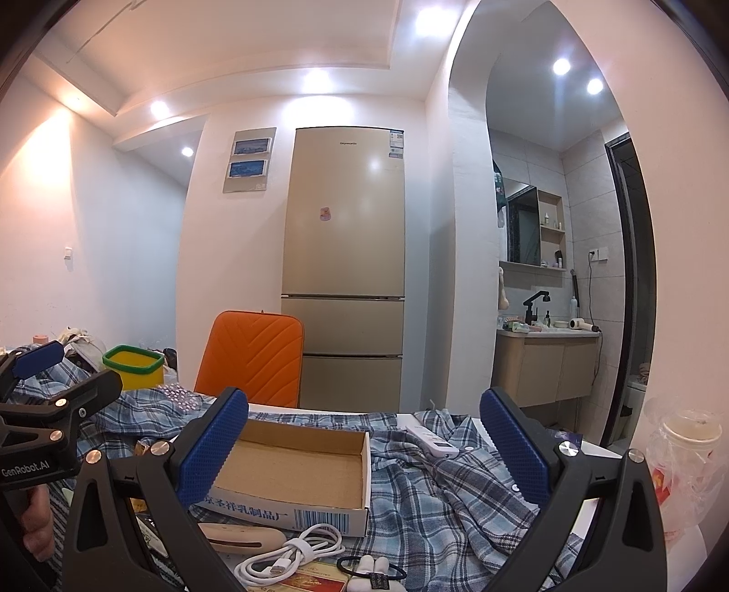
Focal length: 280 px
Query: What distance separates the remote at (x=431, y=440) from the camera in cm? Reply in plain English.
Result: It's about 36 centimetres away.
Query: What's the camera's distance to the spot at pixel (x=192, y=272) in cm? Reply in plain English.
Result: Estimated at 161 centimetres.
Query: Depth reading at the spot at pixel (x=160, y=344) in cm? Reply in plain English.
Result: Looks like 272 centimetres.
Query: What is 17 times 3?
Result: 51
Query: Quick one: the spot at pixel (x=180, y=179) nearer the lens than the spot at pixel (x=235, y=142)? Reply YES or NO.
Result: NO
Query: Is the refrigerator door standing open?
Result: No, it's closed
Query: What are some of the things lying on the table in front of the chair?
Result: Plaid cloth, open cardboard box, coiled white cable, white remote
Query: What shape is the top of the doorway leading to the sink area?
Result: A rounded arch
